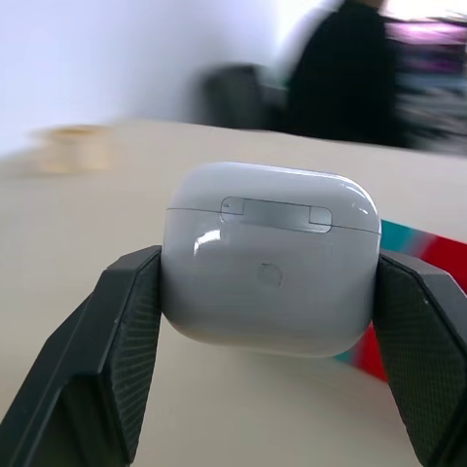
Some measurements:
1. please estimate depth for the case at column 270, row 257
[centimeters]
About 8.9 cm.
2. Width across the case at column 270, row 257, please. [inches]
About 2.0 in.
